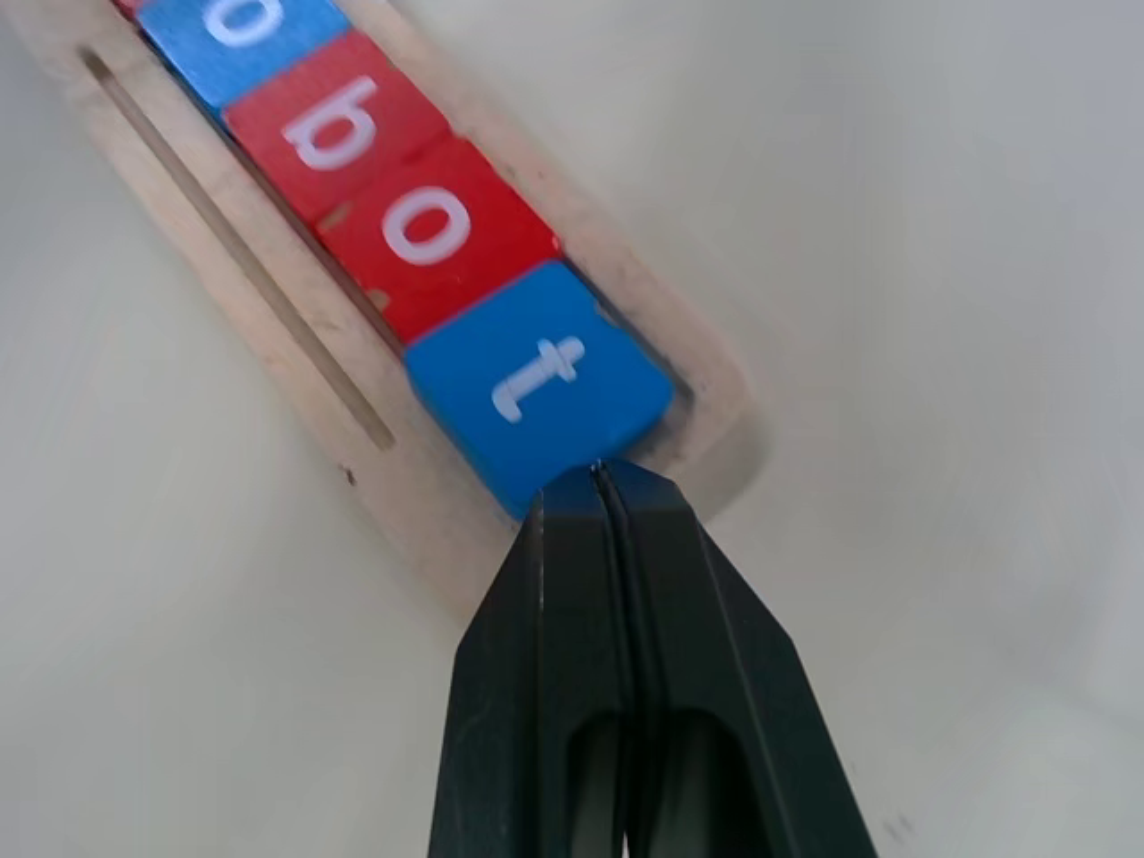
Compared with 2 centimetres, is the red block at [344, 117] narrower? (Y/N)
Answer:
N
Going by the photo, to move the red block at [344, 117] to where the blue block at [542, 392] is, would you go right or left?
Answer:
right
Please state whether the red block at [344, 117] is down or up from the blue block at [542, 392] in the image frame.
Answer:
up
